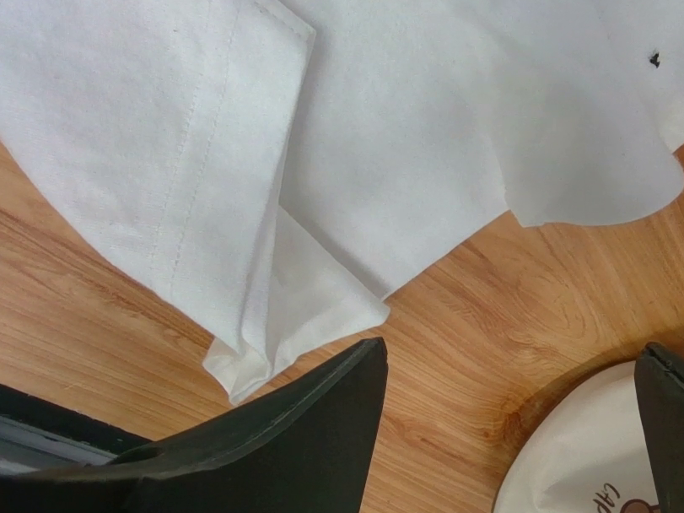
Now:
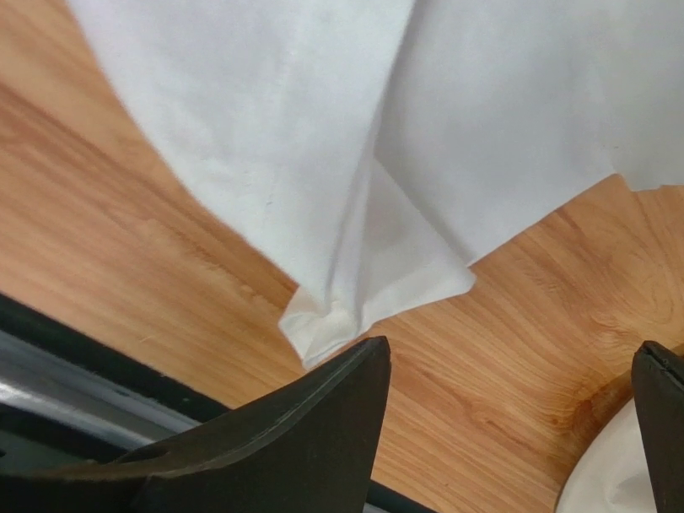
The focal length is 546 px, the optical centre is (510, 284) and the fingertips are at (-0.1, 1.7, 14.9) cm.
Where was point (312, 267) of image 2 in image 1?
[222, 316]
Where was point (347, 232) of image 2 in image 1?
[253, 282]
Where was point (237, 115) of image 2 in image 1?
[141, 182]
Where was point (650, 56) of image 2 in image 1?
[527, 108]
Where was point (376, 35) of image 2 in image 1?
[271, 103]
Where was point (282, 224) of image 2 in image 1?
[190, 279]
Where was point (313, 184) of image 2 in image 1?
[219, 240]
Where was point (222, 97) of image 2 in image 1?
[125, 167]
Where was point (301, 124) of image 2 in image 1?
[204, 187]
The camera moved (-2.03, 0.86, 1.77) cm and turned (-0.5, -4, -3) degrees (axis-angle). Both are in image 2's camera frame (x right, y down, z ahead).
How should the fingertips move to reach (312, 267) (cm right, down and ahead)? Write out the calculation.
In image 1: (222, 316)
Lens distortion: small
With the camera's turn undone = (222, 316) rotated by (0.5, 4, 3) degrees = (268, 297)
Disparity in x = 268 - 312 = -44 px
Pixels from centre = 268 - 510 = -242 px
Depth = (focal length * move right - pixels from centre * move ahead) / disparity = (546 * (-2.03) - (-242) * 1.77) / (-44) = (-1108.38 - (-428.34)) / (-44) = -680.04 / (-44) = 15.5 cm
Right of the camera = (x - centre x) * depth / focal length = (312 - 510) * 15.5 / 546 = -5.6 cm
Down from the camera = (y - centre y) * depth / focal length = (267 - 284) * 15.5 / 546 = -0.5 cm
From the fingertips = (right, down, depth) - fingertips = (-5.6, -0.5, 15.5) - (-0.1, 1.7, 14.9) = (-5.5, -2.2, 0.6) cm
Between the fingers? no
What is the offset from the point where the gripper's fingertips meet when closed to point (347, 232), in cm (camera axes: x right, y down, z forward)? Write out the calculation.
In image 1: (253, 282)
Lens distortion: small
With the camera's turn undone = (253, 282) rotated by (0.5, 4, 3) degrees = (299, 265)
Disparity in x = 299 - 347 = -48 px
Pixels from centre = 299 - 510 = -211 px
Depth = (focal length * move right - pixels from centre * move ahead) / disparity = (546 * (-2.03) - (-211) * 1.77) / (-48) = (-1108.38 - (-373.47)) / (-48) = -734.91 / (-48) = 15.3 cm
Right of the camera = (x - centre x) * depth / focal length = (347 - 510) * 15.3 / 546 = -4.6 cm
Down from the camera = (y - centre y) * depth / focal length = (232 - 284) * 15.3 / 546 = -1.5 cm
From the fingertips = (right, down, depth) - fingertips = (-4.6, -1.5, 15.3) - (-0.1, 1.7, 14.9) = (-4.5, -3.2, 0.4) cm
Between the fingers? no
